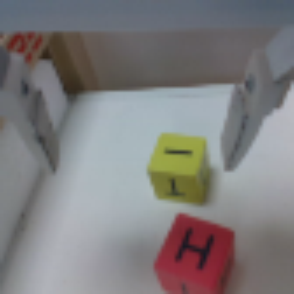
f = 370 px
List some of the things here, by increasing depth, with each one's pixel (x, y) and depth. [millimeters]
red cube: [197, 257], 201 mm
yellow cube: [180, 169], 239 mm

